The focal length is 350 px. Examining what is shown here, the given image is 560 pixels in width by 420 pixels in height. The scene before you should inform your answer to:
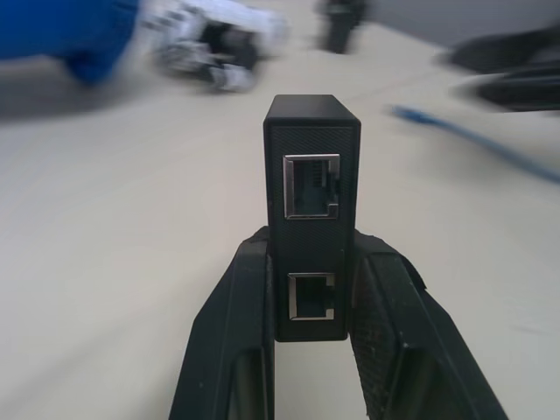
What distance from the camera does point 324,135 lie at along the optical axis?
0.073 meters

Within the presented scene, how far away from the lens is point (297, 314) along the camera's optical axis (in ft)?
0.277

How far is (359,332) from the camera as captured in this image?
0.075 m

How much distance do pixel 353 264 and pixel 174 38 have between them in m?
0.294

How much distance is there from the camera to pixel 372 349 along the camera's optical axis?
67 mm

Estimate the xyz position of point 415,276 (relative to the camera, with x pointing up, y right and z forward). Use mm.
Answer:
(-13, 27, 69)

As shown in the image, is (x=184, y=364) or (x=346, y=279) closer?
(x=184, y=364)

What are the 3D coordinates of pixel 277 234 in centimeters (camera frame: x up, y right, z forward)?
(-0.5, 0.0, 7.8)

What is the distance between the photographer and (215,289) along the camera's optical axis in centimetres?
6.7

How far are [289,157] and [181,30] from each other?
279 mm

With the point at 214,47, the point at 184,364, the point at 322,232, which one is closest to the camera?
the point at 184,364

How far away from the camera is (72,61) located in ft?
0.841

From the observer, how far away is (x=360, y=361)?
7.3 centimetres

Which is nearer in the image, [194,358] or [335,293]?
[194,358]

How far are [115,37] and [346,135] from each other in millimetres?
238

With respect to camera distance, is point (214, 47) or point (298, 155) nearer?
point (298, 155)

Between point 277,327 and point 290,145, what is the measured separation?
0.146 feet

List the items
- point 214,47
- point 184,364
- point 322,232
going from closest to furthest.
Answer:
point 184,364 < point 322,232 < point 214,47

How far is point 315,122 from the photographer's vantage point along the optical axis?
72mm

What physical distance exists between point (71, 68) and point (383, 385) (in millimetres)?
303

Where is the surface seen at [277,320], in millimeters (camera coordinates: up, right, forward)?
(-27, -1, 85)

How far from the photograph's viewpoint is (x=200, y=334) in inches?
2.38
